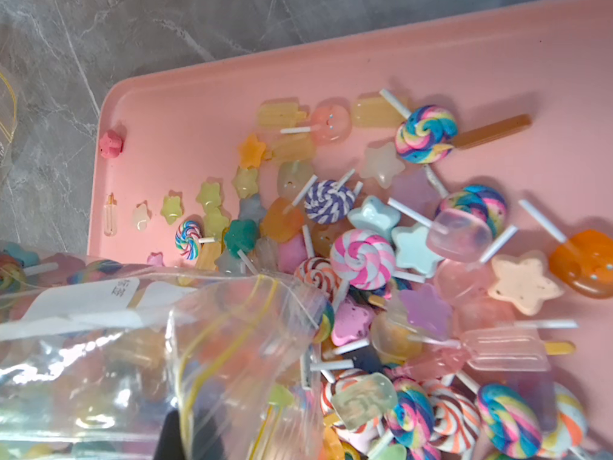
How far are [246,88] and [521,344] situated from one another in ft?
0.63

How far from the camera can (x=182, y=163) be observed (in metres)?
0.30

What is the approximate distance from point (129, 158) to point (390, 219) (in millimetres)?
226

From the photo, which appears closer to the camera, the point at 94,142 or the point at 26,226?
the point at 94,142

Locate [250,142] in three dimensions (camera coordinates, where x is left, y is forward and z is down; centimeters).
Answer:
(3.8, 26.5, -5.4)

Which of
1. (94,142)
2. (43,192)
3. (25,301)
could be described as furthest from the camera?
(43,192)

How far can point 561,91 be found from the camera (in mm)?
198

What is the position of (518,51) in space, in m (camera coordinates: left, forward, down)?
(-0.086, 0.204, -0.073)

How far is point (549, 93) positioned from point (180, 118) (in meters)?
0.22

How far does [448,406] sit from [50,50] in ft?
1.57

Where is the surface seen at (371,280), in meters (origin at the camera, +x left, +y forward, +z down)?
(-0.027, 0.212, 0.021)

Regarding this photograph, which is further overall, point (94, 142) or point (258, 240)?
point (94, 142)

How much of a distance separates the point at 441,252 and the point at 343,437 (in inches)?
3.85

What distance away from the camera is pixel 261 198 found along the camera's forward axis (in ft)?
0.85

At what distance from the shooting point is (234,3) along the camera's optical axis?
27.9 cm

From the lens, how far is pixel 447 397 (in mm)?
204

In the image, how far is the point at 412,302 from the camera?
0.21 meters

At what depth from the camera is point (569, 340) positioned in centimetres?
19.7

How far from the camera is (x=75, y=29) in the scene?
0.37 meters

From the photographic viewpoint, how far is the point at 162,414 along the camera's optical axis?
10.3 centimetres

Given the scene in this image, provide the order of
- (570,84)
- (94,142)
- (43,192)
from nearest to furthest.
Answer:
(570,84) < (94,142) < (43,192)

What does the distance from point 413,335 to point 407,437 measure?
4.0cm
